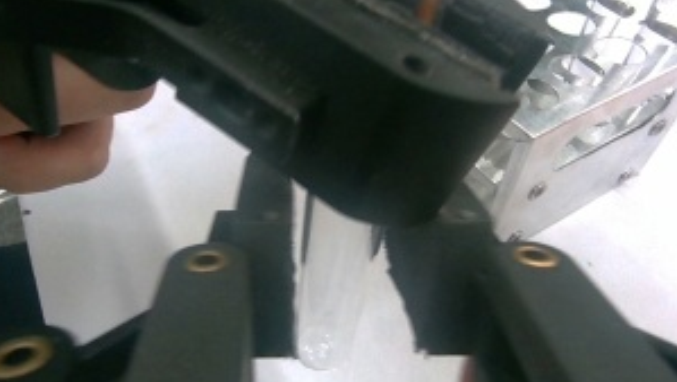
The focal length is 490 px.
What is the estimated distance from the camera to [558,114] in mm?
170

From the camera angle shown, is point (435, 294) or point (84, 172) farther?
point (84, 172)

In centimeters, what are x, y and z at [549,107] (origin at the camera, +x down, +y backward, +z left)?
(-2.8, -17.2, -7.1)

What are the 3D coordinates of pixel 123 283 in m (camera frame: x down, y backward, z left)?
(0.041, -0.210, 0.095)

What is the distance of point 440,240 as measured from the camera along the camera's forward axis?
76 millimetres

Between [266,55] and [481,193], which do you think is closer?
[266,55]

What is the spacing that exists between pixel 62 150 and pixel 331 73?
105 mm

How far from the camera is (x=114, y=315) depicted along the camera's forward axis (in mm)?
200

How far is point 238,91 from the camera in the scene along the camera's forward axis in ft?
0.20

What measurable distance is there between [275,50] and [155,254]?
0.603 feet

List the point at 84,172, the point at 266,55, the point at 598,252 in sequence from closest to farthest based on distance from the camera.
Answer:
1. the point at 266,55
2. the point at 84,172
3. the point at 598,252

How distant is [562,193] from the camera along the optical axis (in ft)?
0.69

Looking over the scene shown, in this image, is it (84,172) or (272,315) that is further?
(84,172)

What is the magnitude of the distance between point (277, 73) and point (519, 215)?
0.16m

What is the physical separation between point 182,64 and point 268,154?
0.053 ft

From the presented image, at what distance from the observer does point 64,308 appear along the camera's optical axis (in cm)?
20.2

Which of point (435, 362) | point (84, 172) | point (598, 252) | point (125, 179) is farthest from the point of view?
point (125, 179)

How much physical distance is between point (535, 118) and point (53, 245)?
0.21 m

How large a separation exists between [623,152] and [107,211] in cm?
23.9

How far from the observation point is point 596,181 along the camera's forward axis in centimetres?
22.4

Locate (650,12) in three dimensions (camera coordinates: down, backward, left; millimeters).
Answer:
(-70, -200, -122)

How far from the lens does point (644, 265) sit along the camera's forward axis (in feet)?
0.71

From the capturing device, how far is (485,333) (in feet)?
0.23
